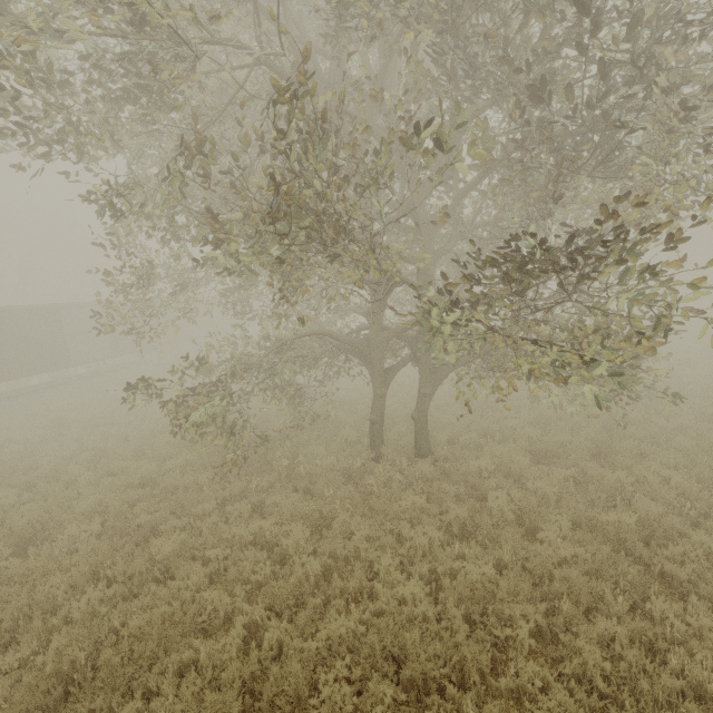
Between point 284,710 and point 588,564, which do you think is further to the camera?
point 588,564

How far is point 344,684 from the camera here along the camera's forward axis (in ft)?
14.2

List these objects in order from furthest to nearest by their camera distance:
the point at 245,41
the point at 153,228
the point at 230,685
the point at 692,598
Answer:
the point at 245,41 > the point at 153,228 > the point at 692,598 > the point at 230,685

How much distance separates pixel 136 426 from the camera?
14141 mm

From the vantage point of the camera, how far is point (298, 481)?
9367 mm

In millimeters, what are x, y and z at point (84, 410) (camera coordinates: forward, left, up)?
(16672, 12738, -2527)

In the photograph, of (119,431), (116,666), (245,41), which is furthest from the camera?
(119,431)

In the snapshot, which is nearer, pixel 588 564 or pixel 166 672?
pixel 166 672

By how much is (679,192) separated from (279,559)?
852 cm

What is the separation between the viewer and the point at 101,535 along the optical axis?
798 cm

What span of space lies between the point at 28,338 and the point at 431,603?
24.3 metres

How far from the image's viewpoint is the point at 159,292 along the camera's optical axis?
1050 centimetres

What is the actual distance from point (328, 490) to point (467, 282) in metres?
5.69

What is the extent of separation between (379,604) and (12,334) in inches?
923

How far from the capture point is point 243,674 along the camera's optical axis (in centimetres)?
460

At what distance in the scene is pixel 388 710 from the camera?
13.6ft

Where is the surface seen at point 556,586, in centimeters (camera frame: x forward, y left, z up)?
(536, -301, -346)

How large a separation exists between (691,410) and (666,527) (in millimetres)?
7164

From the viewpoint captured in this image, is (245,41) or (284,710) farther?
(245,41)

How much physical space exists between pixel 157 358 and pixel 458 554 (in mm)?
24321

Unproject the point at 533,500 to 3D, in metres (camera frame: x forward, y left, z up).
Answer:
(7.27, -3.60, -2.94)

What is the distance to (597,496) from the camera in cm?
743

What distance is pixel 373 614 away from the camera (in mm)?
5555
